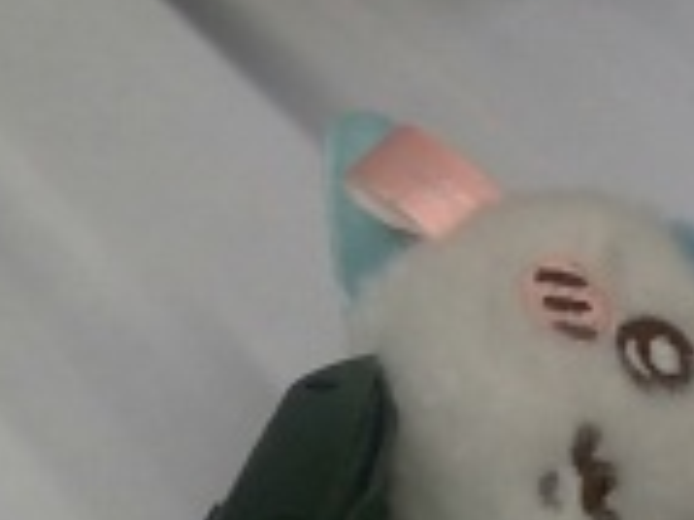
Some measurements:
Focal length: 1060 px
### quick q: the plush toy at [584, 396] under 6.4 inches from the cam?
yes

### I'd like to know the distance between the plush toy at [584, 396] and the surface at [162, 119]. Use a full sentence.
From the plush toy at [584, 396] to the surface at [162, 119] it is 5.5 inches.

### Give the depth of the surface at [162, 119] relative to the camera. Use a full sentence.
Measured from the camera, the surface at [162, 119] is 8.1 inches away.

### How far does the surface at [259, 230] lie from the point of view of this shot? Use a full sentence.
In camera coordinates, the surface at [259, 230] has a depth of 7.5 inches.

### distance from camera to the surface at [12, 323]? Use a full sentence.
As far as I can tell, the surface at [12, 323] is 7.3 inches from the camera.

### Estimate the real-world distance between the surface at [380, 420] and the surface at [7, 517]. Use a full sentence.
Taking depth into account, the surface at [380, 420] and the surface at [7, 517] are 3.9 inches apart.

### Compute the depth of the surface at [380, 420] in camera coordinates. Use a full sentence.
The estimated depth of the surface at [380, 420] from the camera is 3.4 inches.

### If I drew a straight line from the surface at [613, 104] to the surface at [259, 230], how long would it be? Use a full sentence.
The 3D distance between the surface at [613, 104] and the surface at [259, 230] comes to 2.8 inches.

